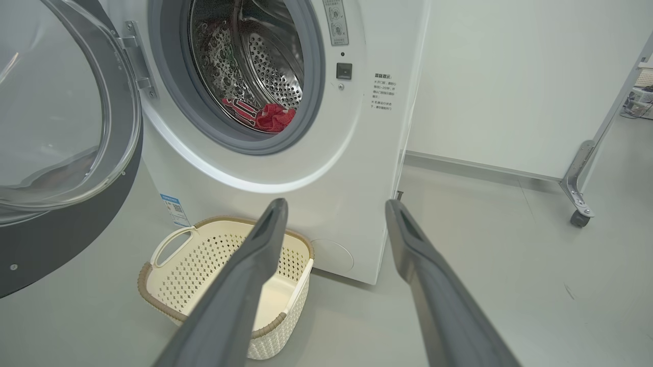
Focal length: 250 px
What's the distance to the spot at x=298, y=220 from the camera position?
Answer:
48.1 cm or so.
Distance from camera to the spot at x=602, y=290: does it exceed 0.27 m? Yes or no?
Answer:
yes
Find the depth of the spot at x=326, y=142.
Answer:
Maybe 38.8 cm.
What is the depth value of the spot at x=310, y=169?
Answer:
The camera is 42.6 cm from the spot at x=310, y=169.
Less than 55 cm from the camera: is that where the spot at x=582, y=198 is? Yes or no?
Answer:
no
